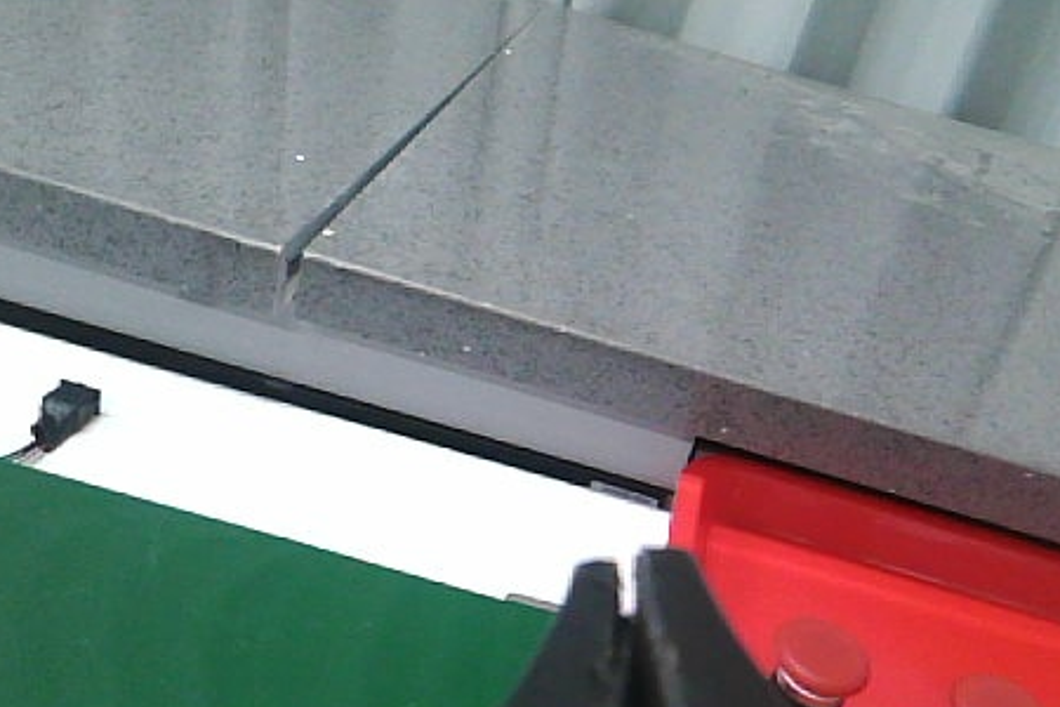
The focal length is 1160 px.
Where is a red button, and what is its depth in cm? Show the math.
Pixel: (823, 661)
Edges: (780, 627), (858, 689)
Apparent size = √((858 − 780)² + (689 − 627)²) = 100 px
Physical size ≈ 3.7 cm
Distance = focal length × physical size ÷ apparent size = 1160 × 3.7 ÷ 100 = 42.9 cm
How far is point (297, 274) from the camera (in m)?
0.582
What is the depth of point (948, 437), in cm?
58.2
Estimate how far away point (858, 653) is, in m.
0.456
